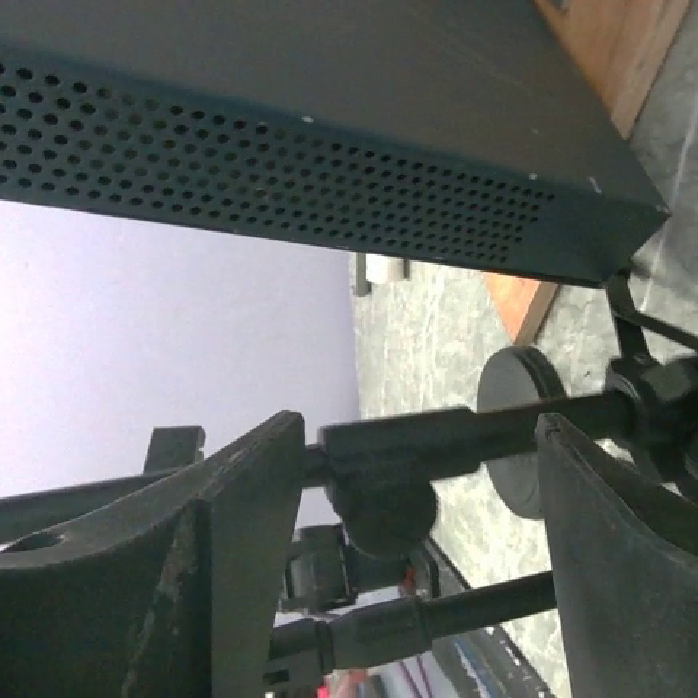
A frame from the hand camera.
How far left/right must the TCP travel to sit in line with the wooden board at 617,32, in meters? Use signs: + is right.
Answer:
+0.079
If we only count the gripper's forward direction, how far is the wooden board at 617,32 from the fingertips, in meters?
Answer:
0.189
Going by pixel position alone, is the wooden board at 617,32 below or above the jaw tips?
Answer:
above
